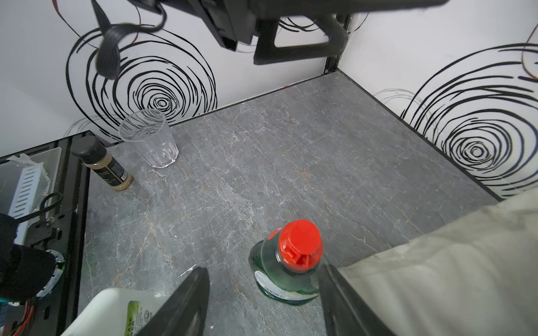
What's the fingertip-to-target distance if the target is the dark green bottle? No need to be exact.
3 centimetres.
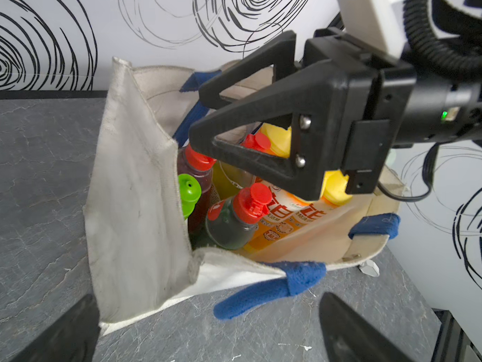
What's the fingertip-to-target distance if the target is the red bottle seen at <193, 163>? No need to be exact.
13 centimetres.
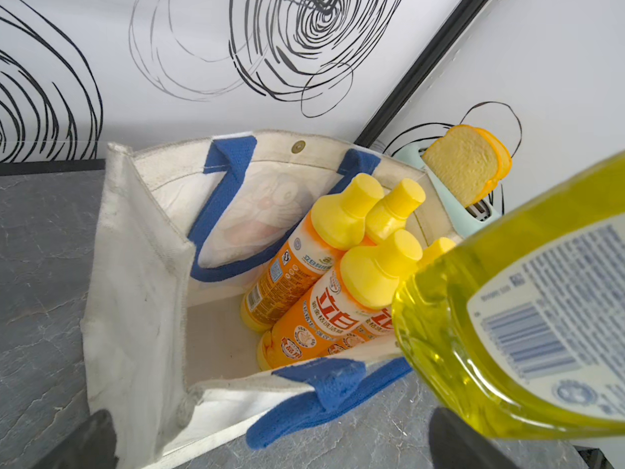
What's the fingertip-to-target distance if the target is the orange bottle seen at <352, 291>? No need to be exact.
19 centimetres.
